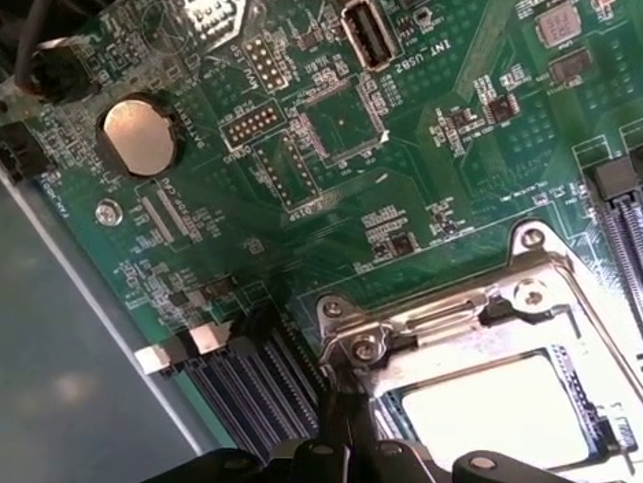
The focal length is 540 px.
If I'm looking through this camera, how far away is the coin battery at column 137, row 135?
Around 0.138 meters.
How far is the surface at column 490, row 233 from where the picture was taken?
Around 0.137 meters.
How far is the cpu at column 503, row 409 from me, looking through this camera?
Around 0.149 meters.
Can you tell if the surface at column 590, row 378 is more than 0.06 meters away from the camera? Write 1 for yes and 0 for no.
1
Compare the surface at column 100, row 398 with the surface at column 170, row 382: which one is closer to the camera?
The surface at column 100, row 398.
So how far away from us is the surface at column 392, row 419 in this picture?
Around 0.164 meters.
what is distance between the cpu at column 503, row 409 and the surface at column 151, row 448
Around 0.104 meters.
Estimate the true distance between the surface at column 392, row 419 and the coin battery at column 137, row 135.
Around 0.110 meters.
